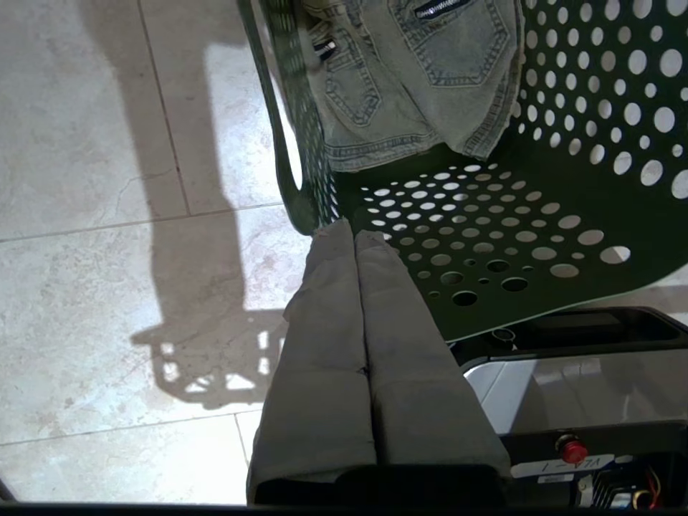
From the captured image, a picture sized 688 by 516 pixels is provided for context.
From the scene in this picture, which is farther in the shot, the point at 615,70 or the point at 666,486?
the point at 666,486

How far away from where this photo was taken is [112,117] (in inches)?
20.65

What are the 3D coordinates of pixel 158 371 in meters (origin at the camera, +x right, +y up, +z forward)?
(-0.279, -0.170, 0.673)

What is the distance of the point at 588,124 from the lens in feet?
1.408

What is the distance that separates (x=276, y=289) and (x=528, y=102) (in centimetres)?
37.9

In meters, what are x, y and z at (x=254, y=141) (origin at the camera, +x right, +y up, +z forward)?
(-0.109, 0.140, 0.557)

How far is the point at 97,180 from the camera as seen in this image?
551 millimetres

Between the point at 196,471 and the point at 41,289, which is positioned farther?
the point at 196,471

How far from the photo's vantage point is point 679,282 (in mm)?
731

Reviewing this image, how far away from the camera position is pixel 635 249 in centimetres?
35.0

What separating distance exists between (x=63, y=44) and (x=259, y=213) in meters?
0.286

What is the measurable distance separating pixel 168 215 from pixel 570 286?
18.04 inches

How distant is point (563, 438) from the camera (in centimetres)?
47.6

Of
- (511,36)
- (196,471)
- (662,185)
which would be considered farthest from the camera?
(196,471)

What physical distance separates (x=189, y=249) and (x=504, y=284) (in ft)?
1.328

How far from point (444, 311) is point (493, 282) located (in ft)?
0.166

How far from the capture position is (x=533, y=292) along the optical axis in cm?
34.3

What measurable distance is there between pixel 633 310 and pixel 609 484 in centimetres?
18.9

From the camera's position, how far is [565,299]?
1.077 ft

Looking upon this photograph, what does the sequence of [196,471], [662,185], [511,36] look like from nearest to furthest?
[662,185], [511,36], [196,471]

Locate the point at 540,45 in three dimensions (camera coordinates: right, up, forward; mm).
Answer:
(187, 205, 464)

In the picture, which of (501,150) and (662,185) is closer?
(662,185)

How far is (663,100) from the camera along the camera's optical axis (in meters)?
0.353
